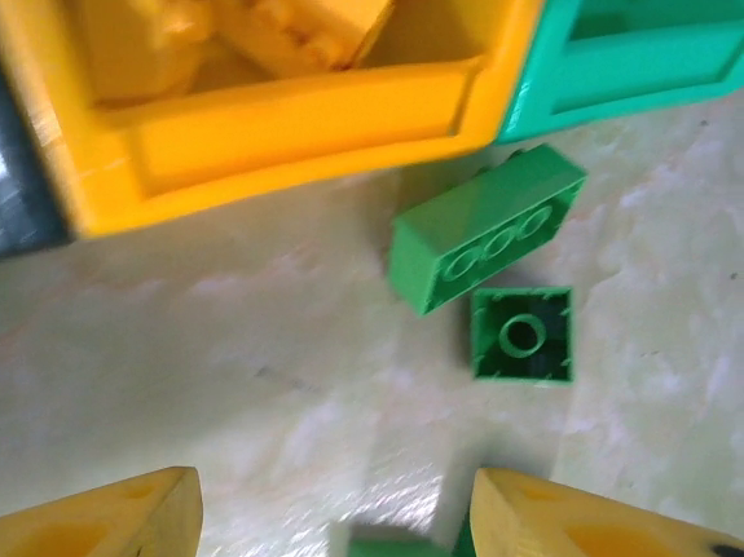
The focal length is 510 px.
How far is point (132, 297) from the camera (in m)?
0.149
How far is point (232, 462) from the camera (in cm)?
15.5
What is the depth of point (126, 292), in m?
0.149
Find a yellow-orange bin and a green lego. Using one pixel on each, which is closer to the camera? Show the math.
Yellow-orange bin: pixel (132, 166), depth ≈ 10.8 cm
Green lego: pixel (457, 238), depth ≈ 14.5 cm
Depths: 10.8 < 14.5
Closer to the camera: yellow-orange bin
